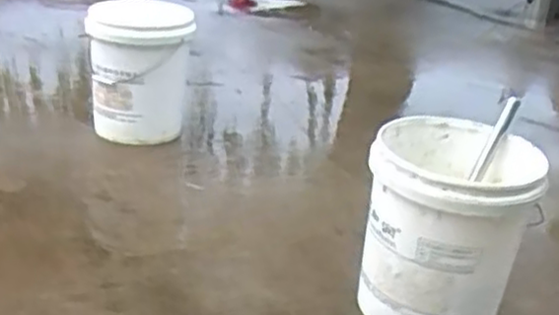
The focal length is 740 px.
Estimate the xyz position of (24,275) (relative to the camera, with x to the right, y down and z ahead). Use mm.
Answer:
(-515, 239, 1453)

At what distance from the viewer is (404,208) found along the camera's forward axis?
4.372 feet

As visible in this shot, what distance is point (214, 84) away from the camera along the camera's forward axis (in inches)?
106.88

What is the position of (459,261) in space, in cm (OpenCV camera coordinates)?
(31.3, 18.1, 131.7)

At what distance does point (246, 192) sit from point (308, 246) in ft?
0.949

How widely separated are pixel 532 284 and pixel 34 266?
1041 millimetres

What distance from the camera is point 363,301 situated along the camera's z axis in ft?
4.806

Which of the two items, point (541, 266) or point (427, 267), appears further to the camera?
point (541, 266)

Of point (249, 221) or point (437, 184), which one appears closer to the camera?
point (437, 184)

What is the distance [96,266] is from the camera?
152.0cm

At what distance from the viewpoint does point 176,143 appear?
7.012 feet

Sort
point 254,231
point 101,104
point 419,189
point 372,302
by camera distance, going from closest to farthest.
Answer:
point 419,189, point 372,302, point 254,231, point 101,104

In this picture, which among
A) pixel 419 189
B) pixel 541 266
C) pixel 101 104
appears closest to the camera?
pixel 419 189

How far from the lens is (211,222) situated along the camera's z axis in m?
1.850

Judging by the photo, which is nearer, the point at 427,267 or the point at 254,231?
the point at 427,267

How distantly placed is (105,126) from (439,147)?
1.019m

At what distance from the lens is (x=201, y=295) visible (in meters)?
1.501

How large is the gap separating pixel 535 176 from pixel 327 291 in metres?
0.472

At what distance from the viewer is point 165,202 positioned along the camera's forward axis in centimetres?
185.3

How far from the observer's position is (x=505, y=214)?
4.188 ft

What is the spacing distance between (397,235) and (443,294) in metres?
0.131

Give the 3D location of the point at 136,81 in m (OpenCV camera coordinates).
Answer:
(-0.400, -0.213, 2.050)

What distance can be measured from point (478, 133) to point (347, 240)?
1.336ft
